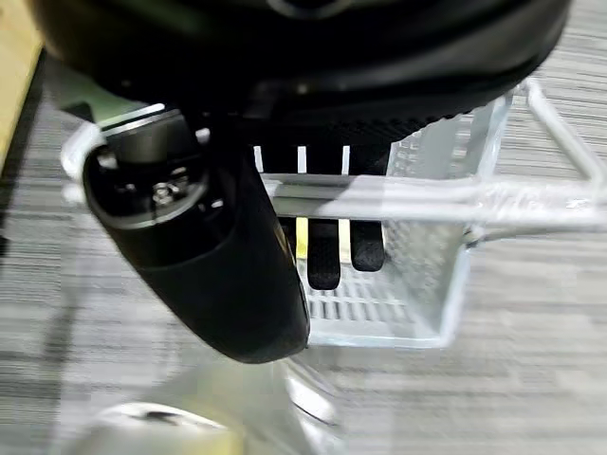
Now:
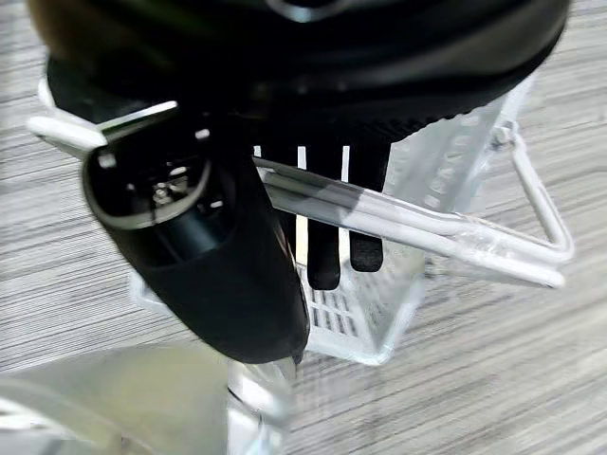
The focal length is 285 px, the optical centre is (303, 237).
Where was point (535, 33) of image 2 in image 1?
on the gripper
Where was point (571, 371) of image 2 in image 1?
out of view
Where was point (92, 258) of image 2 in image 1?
hidden
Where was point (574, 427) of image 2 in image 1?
out of view
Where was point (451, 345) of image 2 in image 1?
[484, 407]
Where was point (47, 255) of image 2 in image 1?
hidden
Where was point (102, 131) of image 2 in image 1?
on the gripper
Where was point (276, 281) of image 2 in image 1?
on the gripper
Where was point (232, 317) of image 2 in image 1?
on the gripper
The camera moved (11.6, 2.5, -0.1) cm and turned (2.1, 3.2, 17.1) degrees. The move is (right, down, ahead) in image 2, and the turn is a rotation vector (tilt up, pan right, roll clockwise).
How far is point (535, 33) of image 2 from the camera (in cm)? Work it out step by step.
Match in image 1: it moves with the camera, so can't triangulate
Depth ≈ 4.9 cm
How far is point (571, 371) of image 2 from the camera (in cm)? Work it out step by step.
Match in image 1: out of view, so can't triangulate
Depth ≈ 56.1 cm
